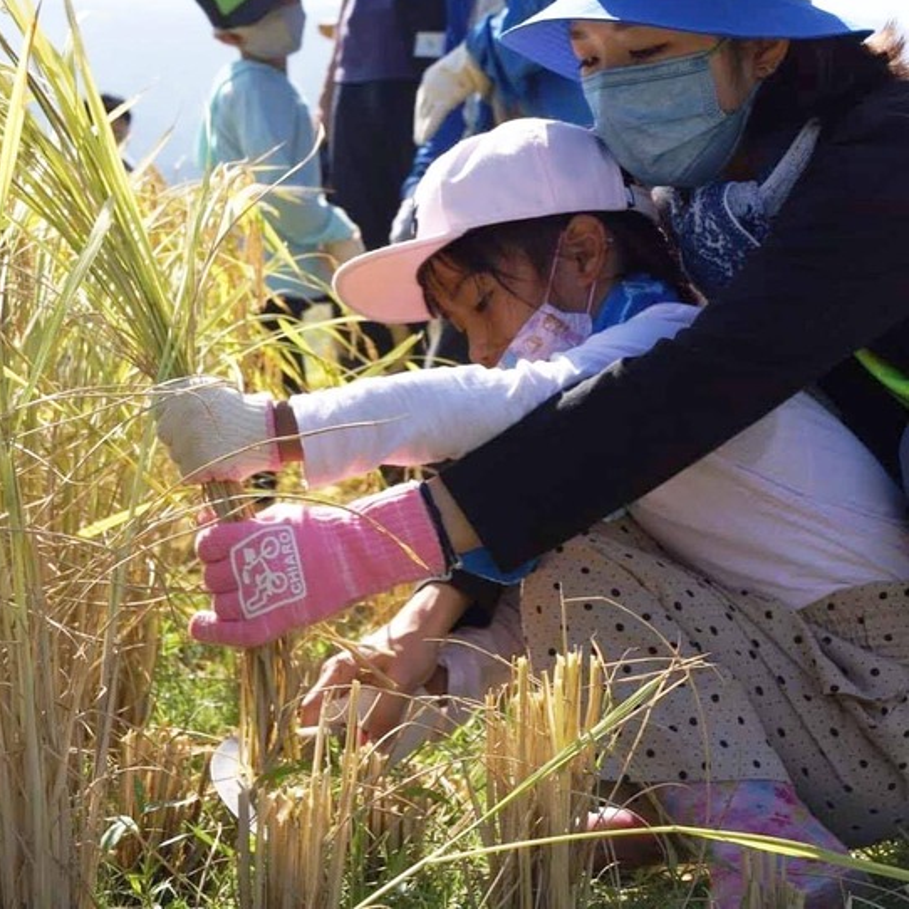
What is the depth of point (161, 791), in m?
1.995
